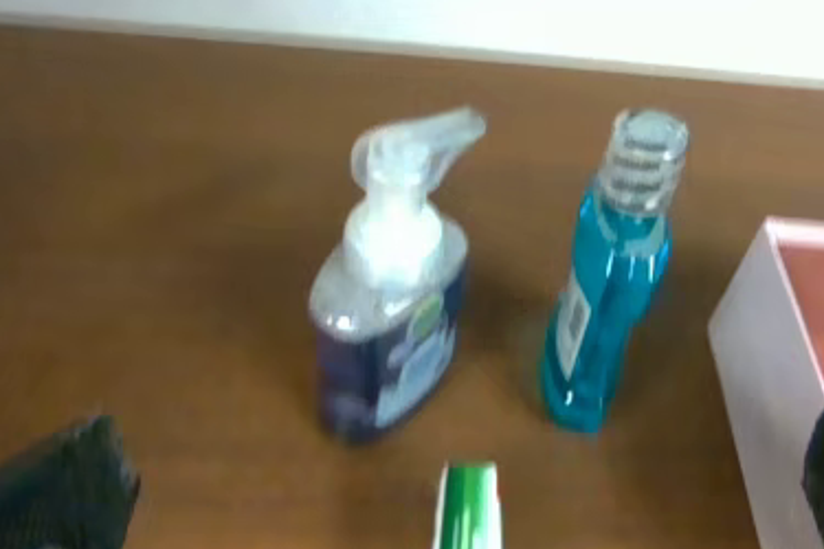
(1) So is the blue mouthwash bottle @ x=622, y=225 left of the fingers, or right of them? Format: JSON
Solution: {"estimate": "right"}
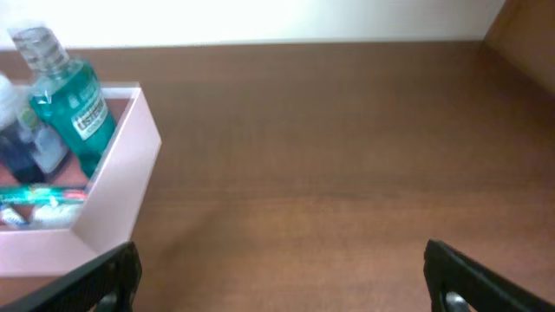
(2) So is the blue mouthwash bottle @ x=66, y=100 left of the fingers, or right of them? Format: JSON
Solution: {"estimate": "left"}
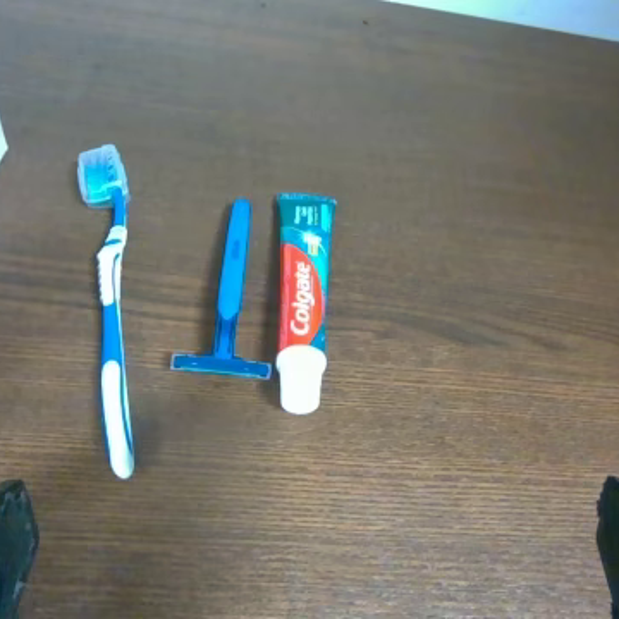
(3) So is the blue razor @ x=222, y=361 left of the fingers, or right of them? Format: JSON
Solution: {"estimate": "left"}
